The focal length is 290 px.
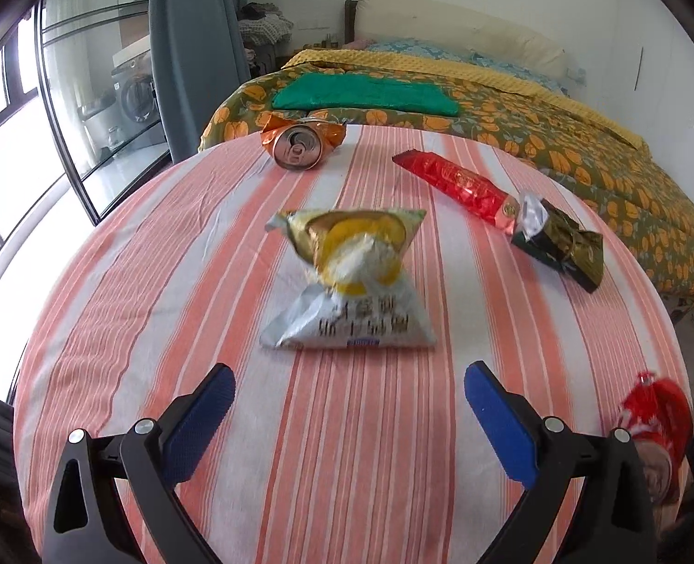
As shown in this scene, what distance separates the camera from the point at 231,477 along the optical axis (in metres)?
0.10

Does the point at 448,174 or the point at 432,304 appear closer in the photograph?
the point at 432,304

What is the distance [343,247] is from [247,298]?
0.08 metres

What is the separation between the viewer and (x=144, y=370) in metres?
0.13

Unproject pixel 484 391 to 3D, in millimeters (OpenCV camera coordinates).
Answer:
(50, 40, 89)

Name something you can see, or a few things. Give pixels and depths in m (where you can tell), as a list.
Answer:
- red can (651, 419)
- bed (582, 132)
- folded green cloth (365, 95): 0.446 m
- red wrapper (457, 186): 0.225 m
- crushed orange can (300, 144): 0.255 m
- dark gold wrapper (559, 248): 0.163 m

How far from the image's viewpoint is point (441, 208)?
0.773 ft

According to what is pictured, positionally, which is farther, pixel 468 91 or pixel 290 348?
pixel 468 91

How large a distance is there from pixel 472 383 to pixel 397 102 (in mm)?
478

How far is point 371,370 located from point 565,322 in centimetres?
14.4

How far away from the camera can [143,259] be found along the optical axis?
19.4 centimetres

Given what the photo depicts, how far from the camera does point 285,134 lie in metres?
0.24

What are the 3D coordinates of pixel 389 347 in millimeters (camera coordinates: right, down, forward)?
(23, 35, 149)

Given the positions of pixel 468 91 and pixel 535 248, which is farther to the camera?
pixel 468 91

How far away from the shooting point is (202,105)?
1.21 m

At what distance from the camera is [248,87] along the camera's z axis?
1.415 ft

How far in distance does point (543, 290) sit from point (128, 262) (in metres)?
0.34

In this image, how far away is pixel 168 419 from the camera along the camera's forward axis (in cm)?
6.6
